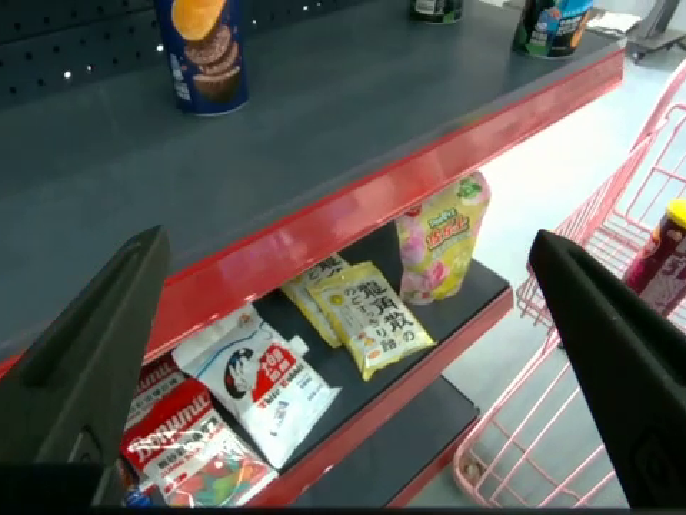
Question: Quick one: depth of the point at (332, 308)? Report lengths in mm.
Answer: 737 millimeters from the camera.

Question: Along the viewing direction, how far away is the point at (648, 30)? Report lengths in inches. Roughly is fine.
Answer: Looks like 117 inches.

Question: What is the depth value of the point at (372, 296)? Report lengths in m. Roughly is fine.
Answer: Estimated at 0.76 meters.

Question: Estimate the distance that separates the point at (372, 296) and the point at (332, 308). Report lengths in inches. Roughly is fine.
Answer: Best guess: 3 inches.

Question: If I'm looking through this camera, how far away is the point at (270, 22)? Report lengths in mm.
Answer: Estimated at 564 millimeters.

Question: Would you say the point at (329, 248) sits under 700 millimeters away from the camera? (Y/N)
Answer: Y

